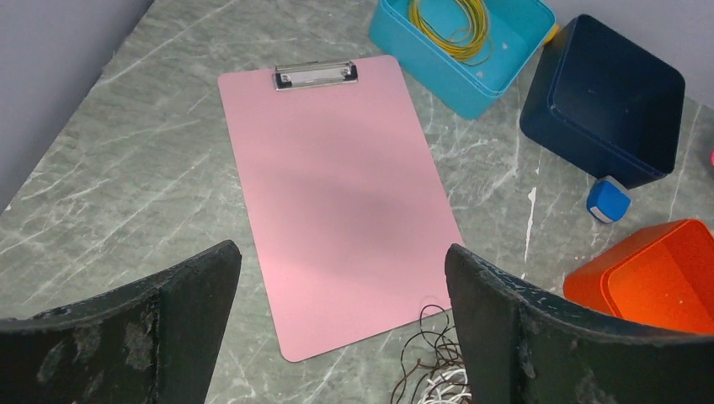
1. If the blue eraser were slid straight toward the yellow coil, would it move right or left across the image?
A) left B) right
A) left
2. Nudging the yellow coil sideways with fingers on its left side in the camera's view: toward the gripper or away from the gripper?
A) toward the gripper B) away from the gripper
B) away from the gripper
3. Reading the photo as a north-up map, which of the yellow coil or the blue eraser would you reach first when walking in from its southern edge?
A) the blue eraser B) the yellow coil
A) the blue eraser
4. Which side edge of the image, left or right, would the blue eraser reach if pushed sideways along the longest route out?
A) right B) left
B) left
